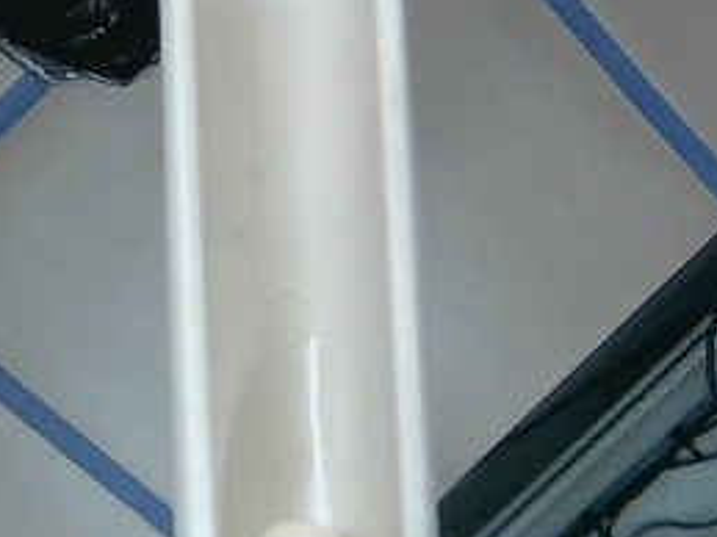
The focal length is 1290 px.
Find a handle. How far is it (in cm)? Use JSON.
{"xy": [300, 419], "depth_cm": 15.6}
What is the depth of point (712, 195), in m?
0.540
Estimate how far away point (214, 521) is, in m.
0.146
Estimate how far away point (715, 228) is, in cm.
54.6
